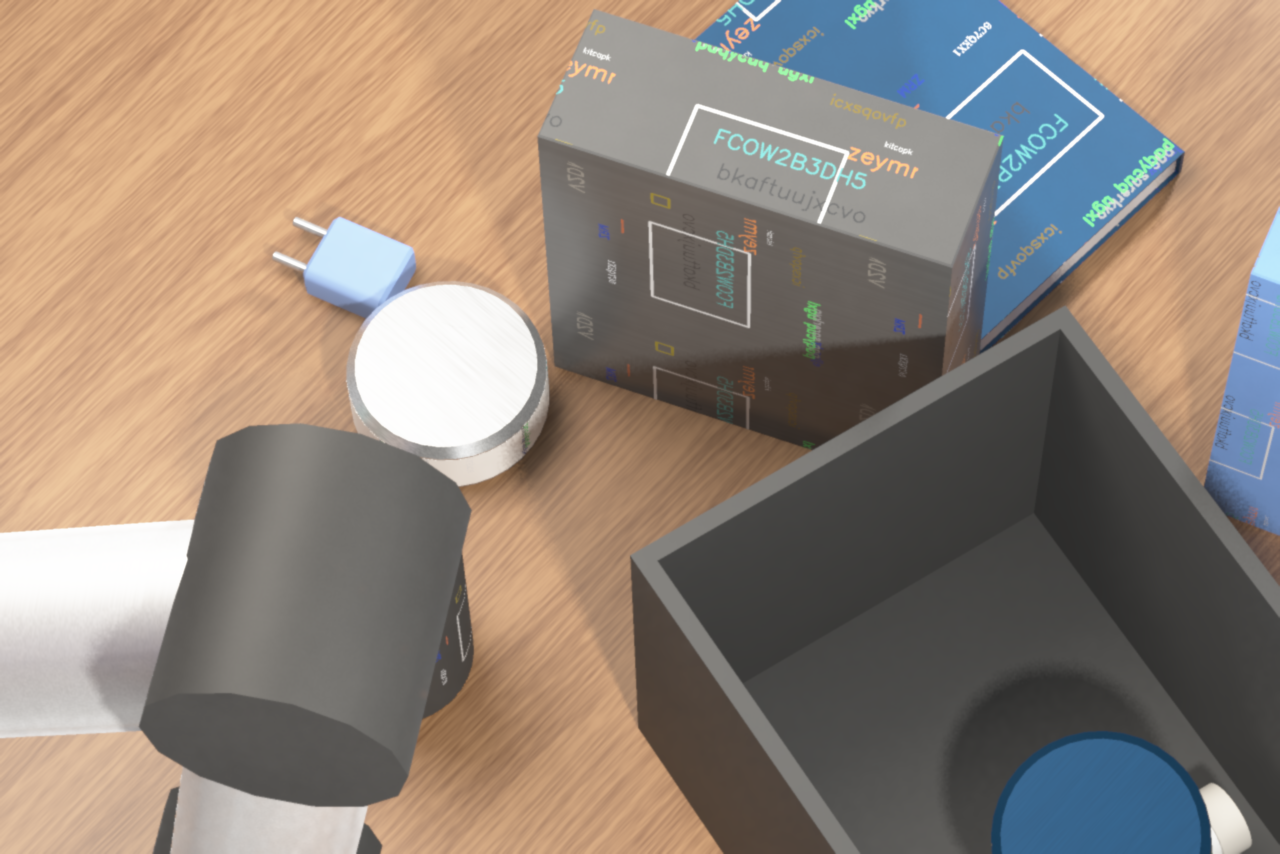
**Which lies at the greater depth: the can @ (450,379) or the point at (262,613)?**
It would be the can @ (450,379).

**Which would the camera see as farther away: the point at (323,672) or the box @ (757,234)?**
The farther one is the box @ (757,234).

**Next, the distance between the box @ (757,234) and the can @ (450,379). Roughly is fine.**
Just about 0.2 metres.

